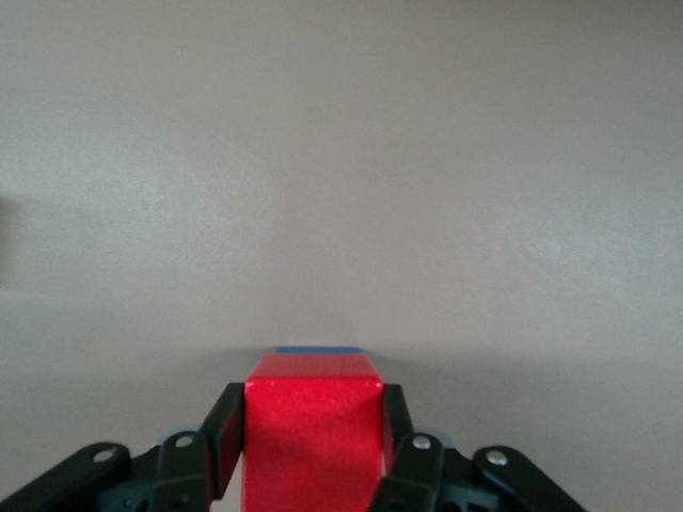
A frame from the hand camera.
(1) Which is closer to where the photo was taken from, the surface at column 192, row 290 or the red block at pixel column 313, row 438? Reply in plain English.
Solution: Of the surface at column 192, row 290 and the red block at pixel column 313, row 438, nearest the camera position is the red block at pixel column 313, row 438.
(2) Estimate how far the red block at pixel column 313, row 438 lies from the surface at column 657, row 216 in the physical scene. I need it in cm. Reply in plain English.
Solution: Measured point to point, the surface at column 657, row 216 and the red block at pixel column 313, row 438 are 25.4 centimeters apart.
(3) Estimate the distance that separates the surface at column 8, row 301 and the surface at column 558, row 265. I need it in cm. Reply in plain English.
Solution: From the surface at column 8, row 301 to the surface at column 558, row 265 it is 32.5 centimeters.
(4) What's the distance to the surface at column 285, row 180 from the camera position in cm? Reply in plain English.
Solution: Along the camera's viewing axis, the surface at column 285, row 180 is 24.6 centimeters out.
